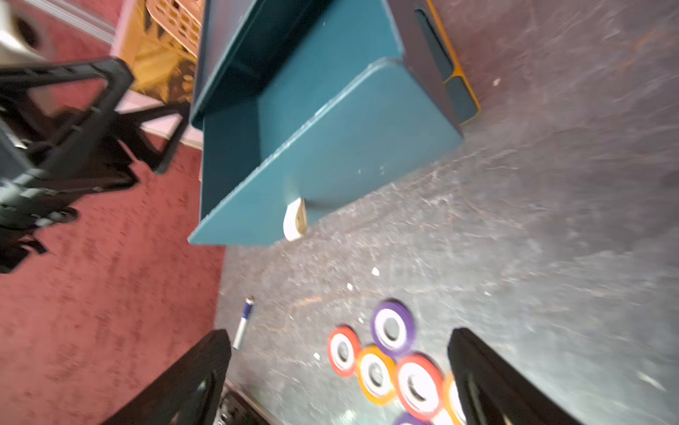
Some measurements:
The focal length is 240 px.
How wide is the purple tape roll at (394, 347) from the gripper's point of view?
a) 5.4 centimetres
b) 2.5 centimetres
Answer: a)
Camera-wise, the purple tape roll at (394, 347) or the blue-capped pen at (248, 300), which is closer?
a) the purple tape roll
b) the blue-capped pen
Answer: a)
